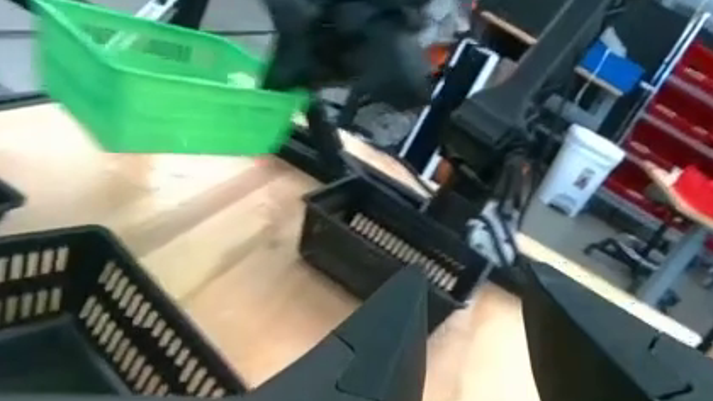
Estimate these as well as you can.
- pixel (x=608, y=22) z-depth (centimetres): 53
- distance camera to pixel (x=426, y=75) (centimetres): 37
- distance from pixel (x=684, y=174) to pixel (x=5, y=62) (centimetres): 287
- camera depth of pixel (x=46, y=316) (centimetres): 31
